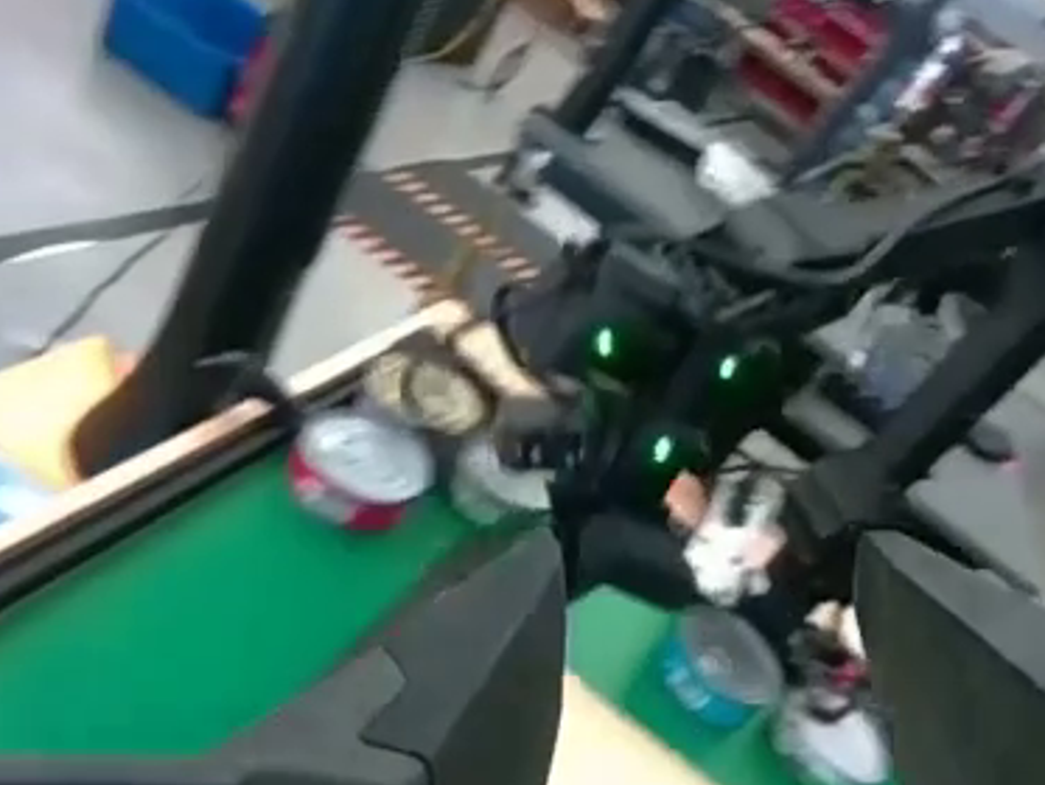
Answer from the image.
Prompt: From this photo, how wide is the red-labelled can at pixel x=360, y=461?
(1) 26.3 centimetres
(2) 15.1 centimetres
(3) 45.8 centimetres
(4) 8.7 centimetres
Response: (4)

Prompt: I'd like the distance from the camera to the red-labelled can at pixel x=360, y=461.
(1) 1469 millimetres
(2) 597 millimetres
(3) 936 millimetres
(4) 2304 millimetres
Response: (2)

